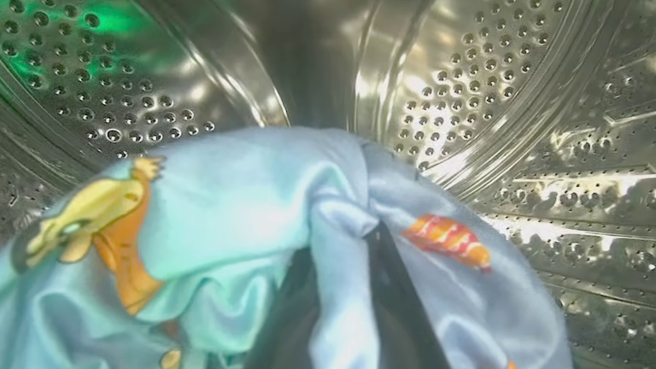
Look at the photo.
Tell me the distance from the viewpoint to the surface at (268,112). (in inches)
It's 12.7 in away.
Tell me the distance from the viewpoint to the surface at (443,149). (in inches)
It's 13.9 in away.
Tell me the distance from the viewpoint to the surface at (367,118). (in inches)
It's 13.4 in away.
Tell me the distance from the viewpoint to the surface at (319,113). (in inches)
It's 12.9 in away.
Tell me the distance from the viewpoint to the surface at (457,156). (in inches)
It's 14.0 in away.
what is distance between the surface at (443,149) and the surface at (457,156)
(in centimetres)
Around 1.5 cm, point to point.
